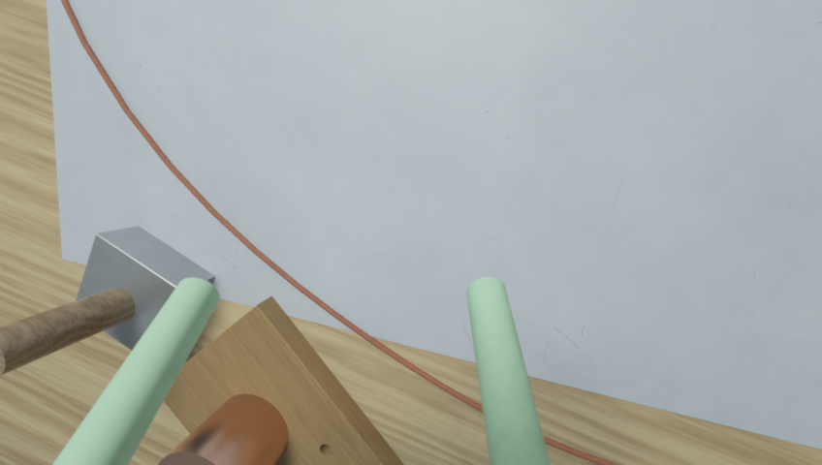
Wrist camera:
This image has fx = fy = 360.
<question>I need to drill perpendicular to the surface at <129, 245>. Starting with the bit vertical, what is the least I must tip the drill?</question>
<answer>90 degrees</answer>
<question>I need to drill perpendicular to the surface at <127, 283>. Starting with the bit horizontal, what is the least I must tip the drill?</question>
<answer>90 degrees</answer>
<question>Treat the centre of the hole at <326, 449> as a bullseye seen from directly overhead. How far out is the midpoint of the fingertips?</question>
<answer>16 centimeters</answer>
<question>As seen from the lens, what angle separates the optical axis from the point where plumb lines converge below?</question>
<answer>16 degrees</answer>
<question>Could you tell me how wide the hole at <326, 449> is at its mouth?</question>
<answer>1 centimeter</answer>
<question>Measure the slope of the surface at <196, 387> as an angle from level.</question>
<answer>0 degrees</answer>
